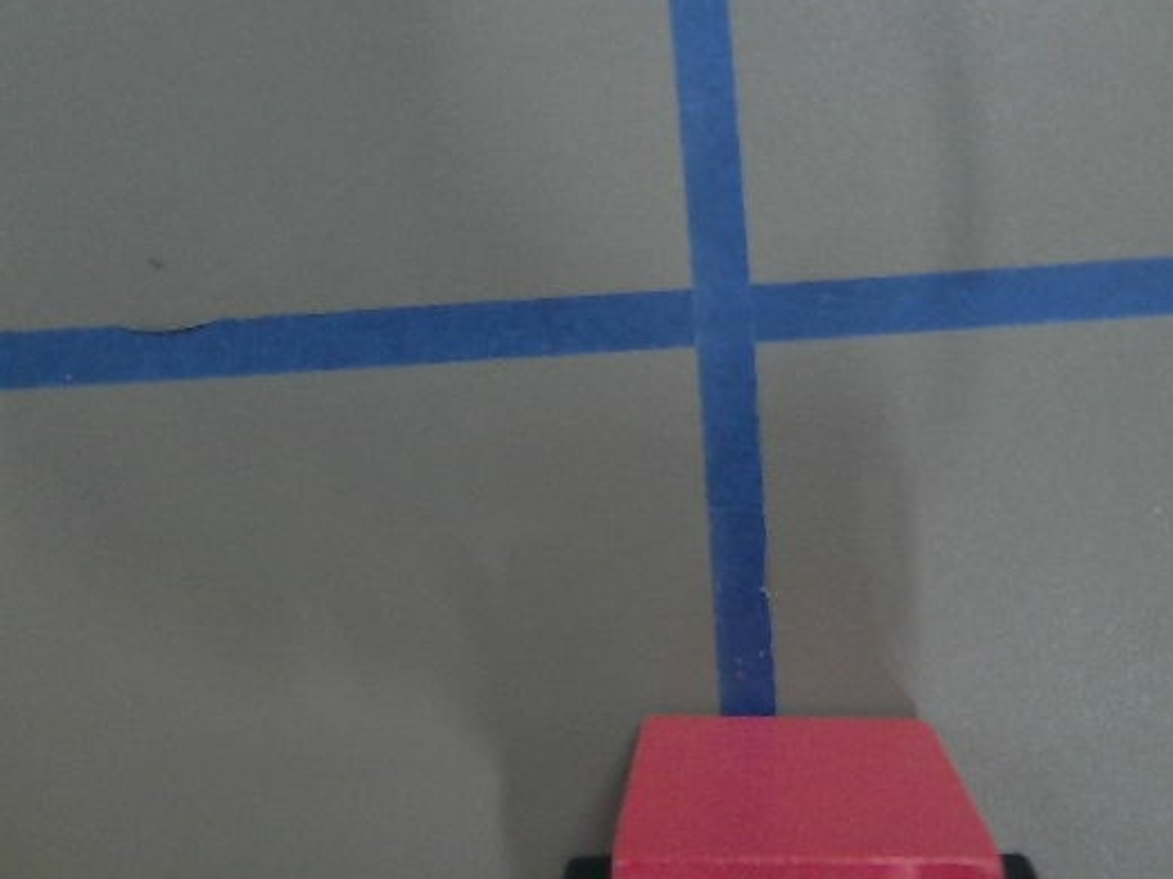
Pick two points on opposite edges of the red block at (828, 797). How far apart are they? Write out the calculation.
Actual size: about 5.1 cm
Endpoints: (624, 797), (970, 797)
Size in the image = 970 - 624 = 346 px
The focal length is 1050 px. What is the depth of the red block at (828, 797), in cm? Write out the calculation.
Depth = focal length * actual size / size in the image = 1050 * 5.1 / 346 = 15.5 cm
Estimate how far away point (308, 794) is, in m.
0.187
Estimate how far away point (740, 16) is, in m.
0.181
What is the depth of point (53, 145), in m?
0.182
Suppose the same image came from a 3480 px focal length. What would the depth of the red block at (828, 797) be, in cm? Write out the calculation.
Depth = focal length * actual size / size in the image = 3480 * 5.1 / 346 = 51.3 cm
